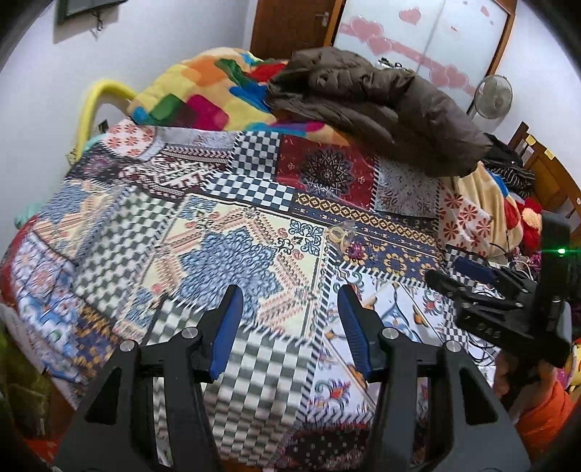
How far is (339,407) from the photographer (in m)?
0.19

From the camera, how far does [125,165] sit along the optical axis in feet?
1.19

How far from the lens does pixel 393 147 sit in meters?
0.38

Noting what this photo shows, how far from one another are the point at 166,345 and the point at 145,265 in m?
0.24

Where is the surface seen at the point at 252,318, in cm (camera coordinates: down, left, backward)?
(9.8, 4.5, -24.3)

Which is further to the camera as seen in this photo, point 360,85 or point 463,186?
point 463,186

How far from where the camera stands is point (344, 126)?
0.40 m

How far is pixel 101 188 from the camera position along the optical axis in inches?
12.09

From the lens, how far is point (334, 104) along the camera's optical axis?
407 mm

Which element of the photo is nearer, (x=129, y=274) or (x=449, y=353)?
(x=449, y=353)

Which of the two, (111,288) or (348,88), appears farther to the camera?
(348,88)

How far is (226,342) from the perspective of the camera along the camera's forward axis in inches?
3.30

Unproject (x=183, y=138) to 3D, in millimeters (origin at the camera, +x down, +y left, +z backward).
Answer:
(-237, 269, -474)

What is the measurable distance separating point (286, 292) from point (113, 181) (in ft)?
1.28

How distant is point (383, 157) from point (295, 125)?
0.640ft

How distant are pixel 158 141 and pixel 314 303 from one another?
0.55 meters

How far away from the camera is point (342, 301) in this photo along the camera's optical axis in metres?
0.11

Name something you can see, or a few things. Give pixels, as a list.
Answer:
- clear wrapper [342,234]
